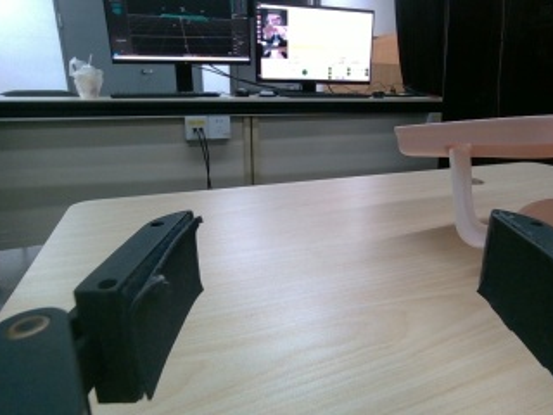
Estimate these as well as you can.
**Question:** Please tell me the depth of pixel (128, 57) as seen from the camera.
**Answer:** 47.4 inches.

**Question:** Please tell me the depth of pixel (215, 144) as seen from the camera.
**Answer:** 42.2 inches.

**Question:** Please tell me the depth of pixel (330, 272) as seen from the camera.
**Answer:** 12.3 inches.

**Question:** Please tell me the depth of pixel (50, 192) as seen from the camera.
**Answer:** 38.8 inches.

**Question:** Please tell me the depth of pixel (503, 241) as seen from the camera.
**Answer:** 3.4 inches.

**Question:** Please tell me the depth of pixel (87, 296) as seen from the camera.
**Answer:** 2.6 inches.

